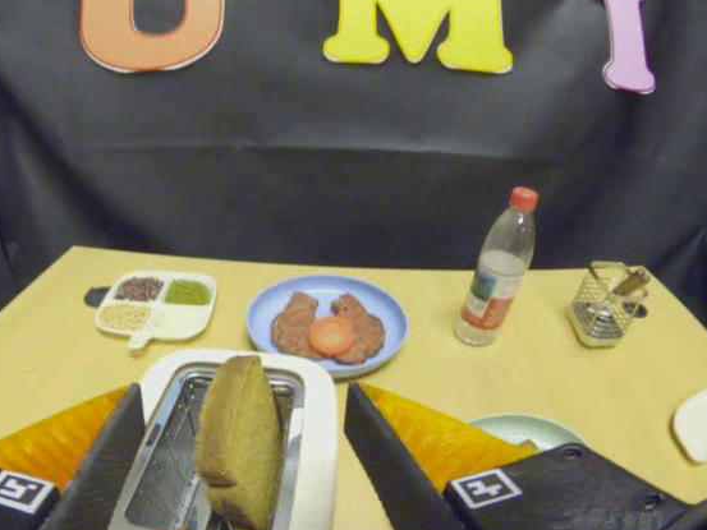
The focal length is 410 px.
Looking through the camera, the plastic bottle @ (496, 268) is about 48 cm away.
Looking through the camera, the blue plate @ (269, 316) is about 54 cm away.
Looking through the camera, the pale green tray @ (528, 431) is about 37 cm away.
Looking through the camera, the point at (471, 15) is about 61 cm away.
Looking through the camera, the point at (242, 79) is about 64 cm away.
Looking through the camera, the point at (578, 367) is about 50 cm away.
